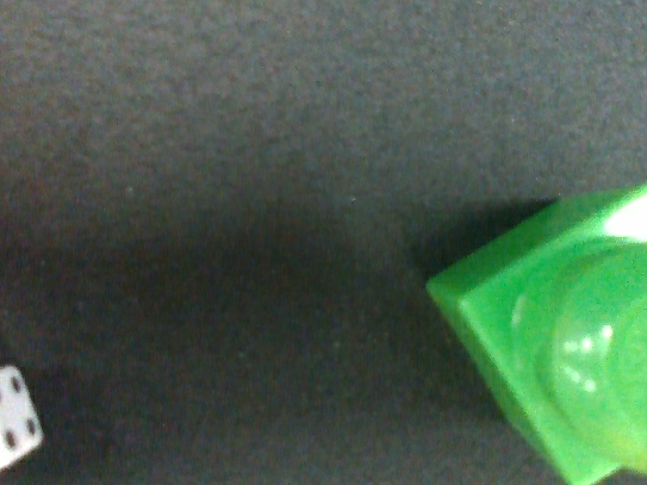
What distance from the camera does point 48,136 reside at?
138mm

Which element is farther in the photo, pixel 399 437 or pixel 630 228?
pixel 399 437

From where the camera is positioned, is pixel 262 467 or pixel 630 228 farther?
pixel 262 467

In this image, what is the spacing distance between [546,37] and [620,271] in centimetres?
6.8

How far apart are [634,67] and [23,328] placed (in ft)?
0.41

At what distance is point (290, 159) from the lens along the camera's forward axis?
0.449ft

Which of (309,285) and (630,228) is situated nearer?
(630,228)

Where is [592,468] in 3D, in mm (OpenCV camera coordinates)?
(36, 30, 98)

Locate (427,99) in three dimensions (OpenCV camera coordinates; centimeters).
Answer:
(2.0, -2.7, 13.6)

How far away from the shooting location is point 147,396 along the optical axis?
13.8 cm

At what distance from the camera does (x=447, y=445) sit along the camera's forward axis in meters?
0.14

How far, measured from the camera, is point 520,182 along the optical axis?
0.14 m

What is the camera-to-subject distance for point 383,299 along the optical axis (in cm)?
13.6

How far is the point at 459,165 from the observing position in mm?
136

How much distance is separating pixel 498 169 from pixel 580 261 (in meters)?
0.05

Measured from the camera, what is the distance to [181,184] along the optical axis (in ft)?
0.45

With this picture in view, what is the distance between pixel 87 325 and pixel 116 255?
0.047 ft

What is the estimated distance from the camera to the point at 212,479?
5.41 inches

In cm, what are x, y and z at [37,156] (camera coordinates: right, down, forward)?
(-5.4, -1.6, 13.8)

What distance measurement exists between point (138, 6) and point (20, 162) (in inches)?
1.45

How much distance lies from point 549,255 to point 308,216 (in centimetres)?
5.1
